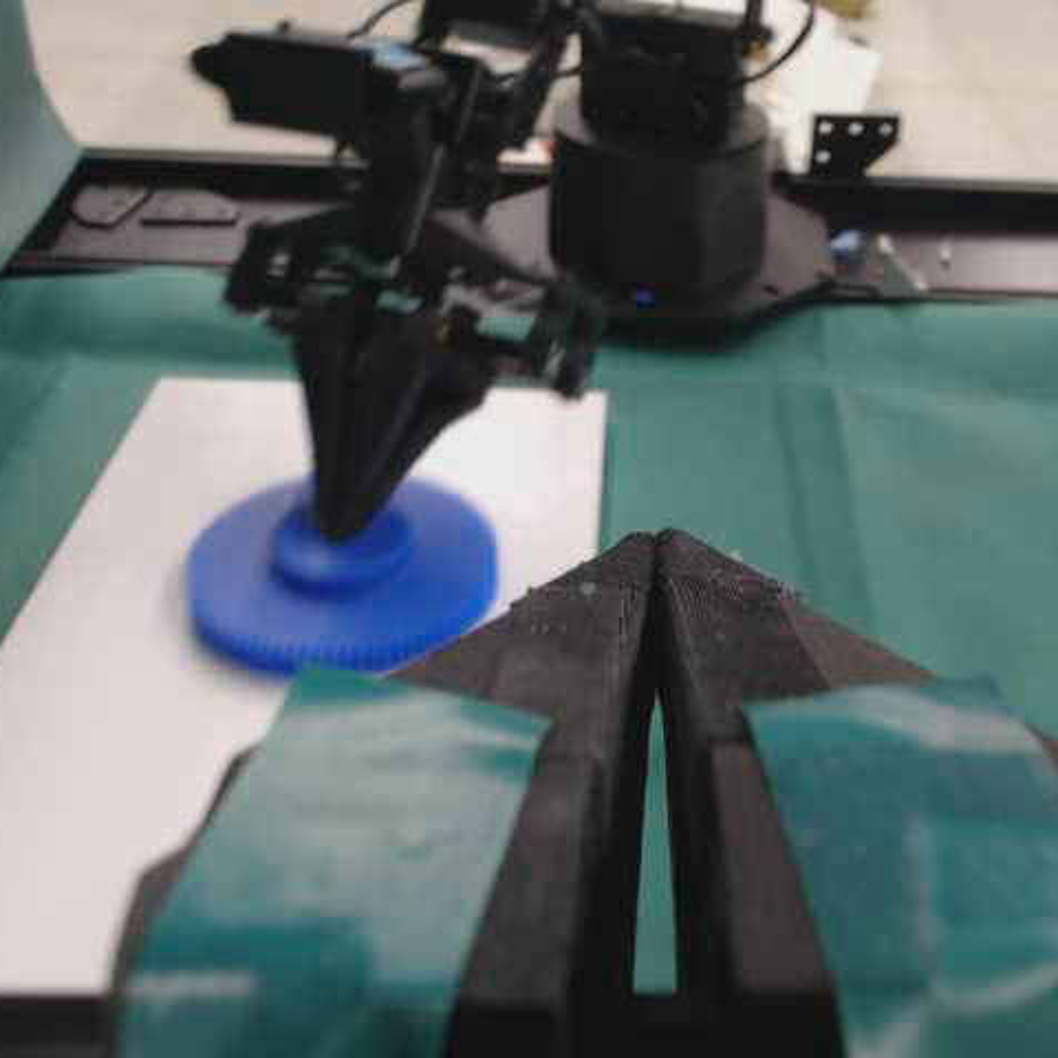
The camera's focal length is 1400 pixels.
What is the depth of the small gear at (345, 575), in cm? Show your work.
Real span ≈ 11.6 cm
Edges: (185, 579), (496, 573)
Span in pixels = √((496 - 185)² + (579 - 573)²) = 311 px
Distance = focal length · real span / span in pixels = 1400 · 11.6 / 311 = 52.2 cm
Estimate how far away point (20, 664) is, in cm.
49.8
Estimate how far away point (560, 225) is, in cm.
76.1
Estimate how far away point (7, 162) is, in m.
0.79
